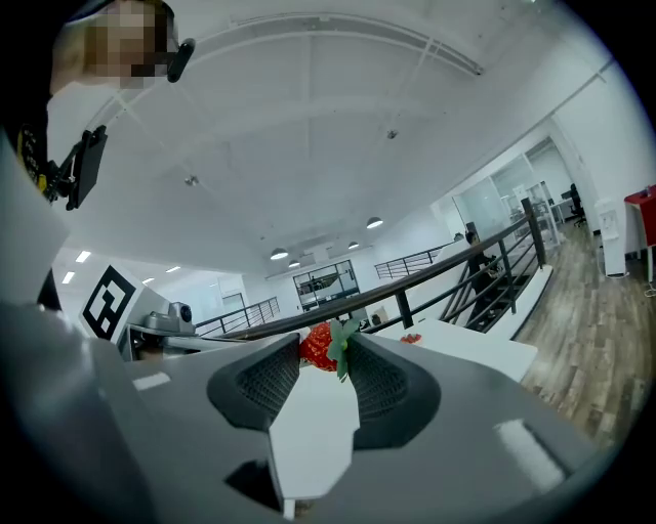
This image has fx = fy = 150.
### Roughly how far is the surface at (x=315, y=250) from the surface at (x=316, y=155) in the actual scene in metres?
4.7

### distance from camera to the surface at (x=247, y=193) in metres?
3.2

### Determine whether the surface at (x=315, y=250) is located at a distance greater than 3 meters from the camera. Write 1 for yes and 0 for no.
1

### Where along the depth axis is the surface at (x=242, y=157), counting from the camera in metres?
2.3

